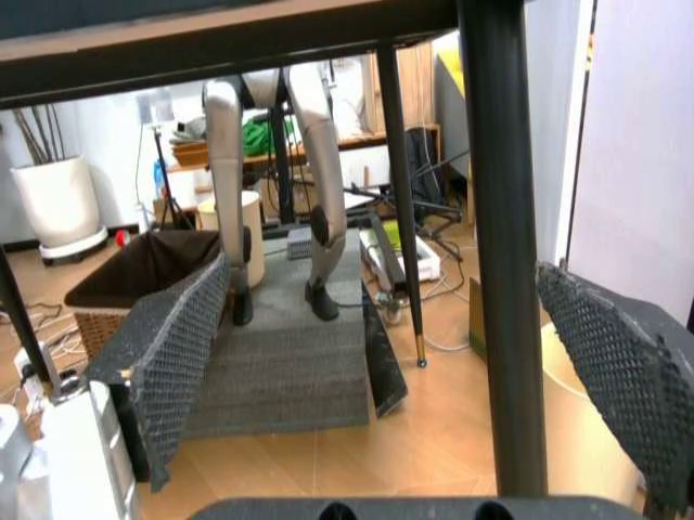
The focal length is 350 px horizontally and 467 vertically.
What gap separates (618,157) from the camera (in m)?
0.845

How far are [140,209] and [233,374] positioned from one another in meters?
1.772

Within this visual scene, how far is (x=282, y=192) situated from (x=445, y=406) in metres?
1.188

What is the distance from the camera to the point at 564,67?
95.9 cm

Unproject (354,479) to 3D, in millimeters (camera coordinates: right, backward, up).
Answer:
(23, -860, -400)

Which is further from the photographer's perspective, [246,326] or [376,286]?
[376,286]

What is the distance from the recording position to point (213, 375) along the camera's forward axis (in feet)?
3.435

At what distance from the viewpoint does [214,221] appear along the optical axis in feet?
4.366

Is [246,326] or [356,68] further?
[356,68]

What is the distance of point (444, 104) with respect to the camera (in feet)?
7.012

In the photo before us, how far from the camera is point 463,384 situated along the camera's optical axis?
106.2 cm

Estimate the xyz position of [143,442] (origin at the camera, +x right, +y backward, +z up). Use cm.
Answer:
(-4.2, -7.3, -2.8)

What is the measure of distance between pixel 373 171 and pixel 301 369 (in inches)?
57.76

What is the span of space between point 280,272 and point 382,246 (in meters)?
0.454

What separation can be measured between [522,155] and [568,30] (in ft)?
2.885

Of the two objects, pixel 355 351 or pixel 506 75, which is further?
pixel 355 351

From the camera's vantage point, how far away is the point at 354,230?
1871 millimetres

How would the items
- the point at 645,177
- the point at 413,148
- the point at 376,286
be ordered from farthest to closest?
1. the point at 413,148
2. the point at 376,286
3. the point at 645,177

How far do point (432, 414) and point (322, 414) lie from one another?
30.8 centimetres

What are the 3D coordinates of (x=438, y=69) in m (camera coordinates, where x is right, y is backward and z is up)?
(0.589, -2.194, 0.908)

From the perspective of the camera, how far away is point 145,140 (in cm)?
246.8

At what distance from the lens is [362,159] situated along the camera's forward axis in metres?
2.260

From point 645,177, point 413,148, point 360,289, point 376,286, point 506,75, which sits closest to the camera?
point 506,75
